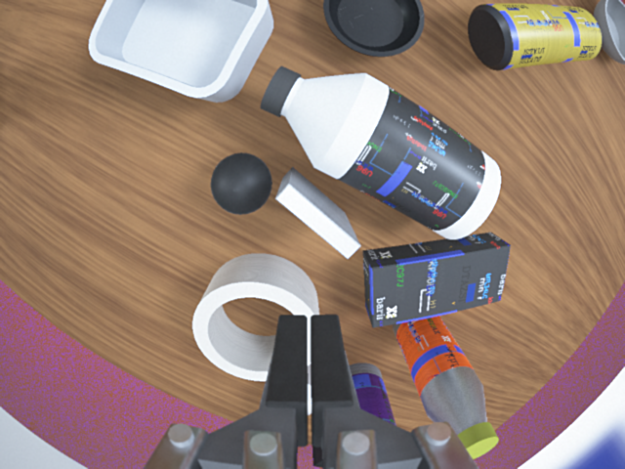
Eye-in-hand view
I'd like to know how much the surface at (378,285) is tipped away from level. 0°
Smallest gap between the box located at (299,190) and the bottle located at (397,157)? 0.5 inches
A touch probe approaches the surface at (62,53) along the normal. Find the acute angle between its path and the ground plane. 90°
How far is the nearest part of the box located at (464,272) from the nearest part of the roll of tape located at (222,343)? 1.7 inches
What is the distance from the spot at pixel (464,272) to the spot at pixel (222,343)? 8.2 inches
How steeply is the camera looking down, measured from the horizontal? 69°
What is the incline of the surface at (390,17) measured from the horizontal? 0°
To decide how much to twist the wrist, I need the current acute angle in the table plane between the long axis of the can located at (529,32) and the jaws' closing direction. 20°
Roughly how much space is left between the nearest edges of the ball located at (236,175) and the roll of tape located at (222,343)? 1.6 inches
